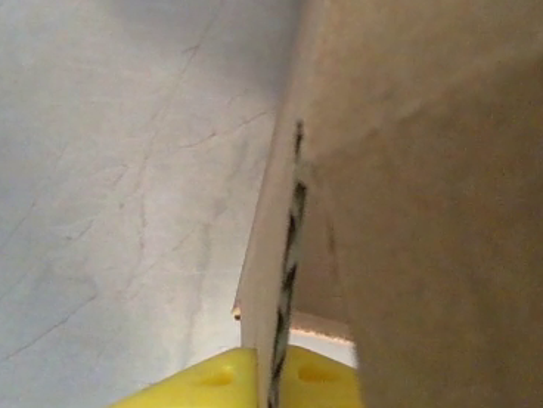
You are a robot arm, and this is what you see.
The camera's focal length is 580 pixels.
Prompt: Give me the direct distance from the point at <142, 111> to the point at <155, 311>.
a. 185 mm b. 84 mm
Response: b

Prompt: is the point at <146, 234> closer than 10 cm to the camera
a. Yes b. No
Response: b

